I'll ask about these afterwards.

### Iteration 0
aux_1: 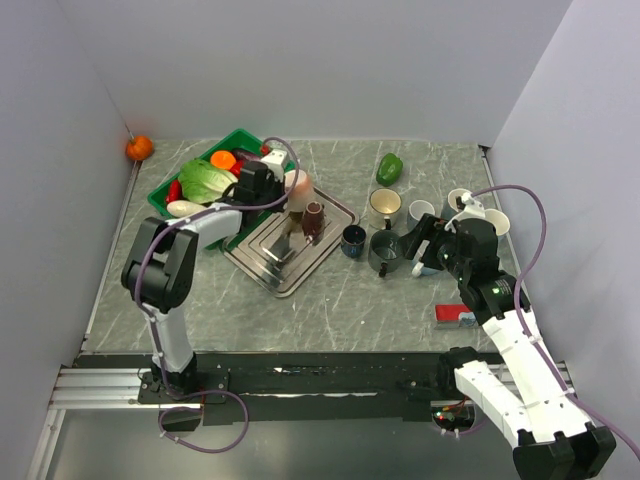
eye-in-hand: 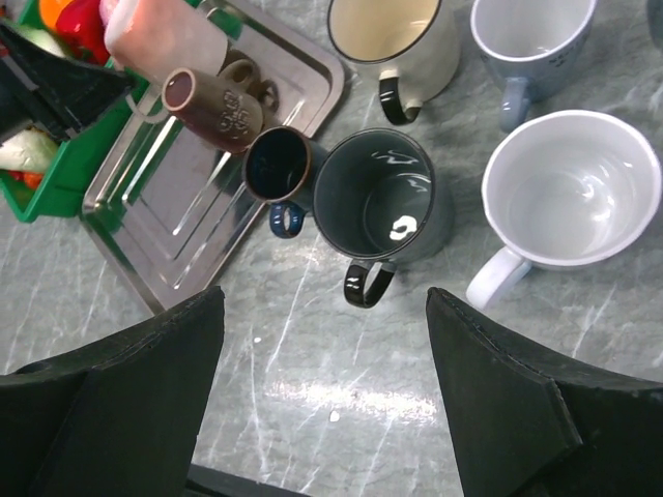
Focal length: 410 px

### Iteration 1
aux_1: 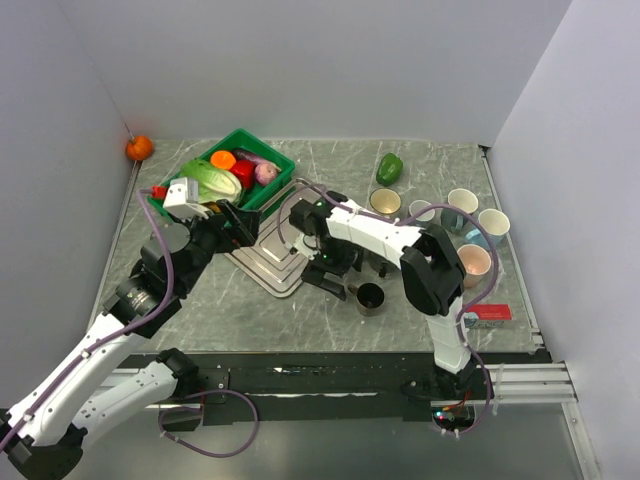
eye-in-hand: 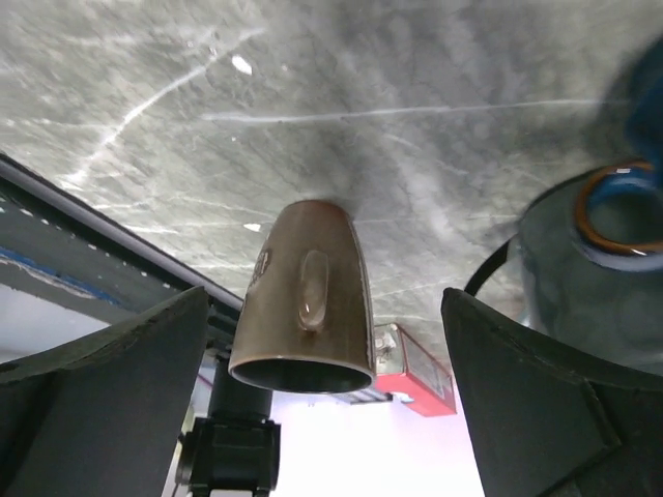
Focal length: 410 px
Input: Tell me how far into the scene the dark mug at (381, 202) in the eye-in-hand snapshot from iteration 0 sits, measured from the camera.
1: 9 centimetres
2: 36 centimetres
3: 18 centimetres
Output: 2
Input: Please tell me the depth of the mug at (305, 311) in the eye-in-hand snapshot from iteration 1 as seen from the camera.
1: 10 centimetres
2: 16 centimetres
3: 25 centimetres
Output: 2
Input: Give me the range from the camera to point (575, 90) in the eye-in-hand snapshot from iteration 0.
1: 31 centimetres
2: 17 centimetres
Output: 1
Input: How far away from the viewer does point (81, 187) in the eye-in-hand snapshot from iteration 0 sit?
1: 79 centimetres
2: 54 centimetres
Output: 2
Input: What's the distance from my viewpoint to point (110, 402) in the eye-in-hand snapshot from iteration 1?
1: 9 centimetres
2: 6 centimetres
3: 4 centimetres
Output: 1
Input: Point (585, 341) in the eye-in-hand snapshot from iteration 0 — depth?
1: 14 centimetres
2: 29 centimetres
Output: 2
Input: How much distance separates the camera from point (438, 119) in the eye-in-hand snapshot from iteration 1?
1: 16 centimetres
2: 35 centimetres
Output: 1
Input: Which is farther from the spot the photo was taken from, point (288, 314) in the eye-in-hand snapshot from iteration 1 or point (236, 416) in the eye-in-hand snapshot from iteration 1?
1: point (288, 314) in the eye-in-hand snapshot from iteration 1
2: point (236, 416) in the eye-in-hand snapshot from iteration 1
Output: 2
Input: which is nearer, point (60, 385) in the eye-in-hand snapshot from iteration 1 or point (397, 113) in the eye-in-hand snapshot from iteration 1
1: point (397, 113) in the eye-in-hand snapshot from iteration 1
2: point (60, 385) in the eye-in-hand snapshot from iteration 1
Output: 2
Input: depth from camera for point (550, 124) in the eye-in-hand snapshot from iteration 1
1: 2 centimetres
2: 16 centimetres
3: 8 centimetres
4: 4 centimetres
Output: 2
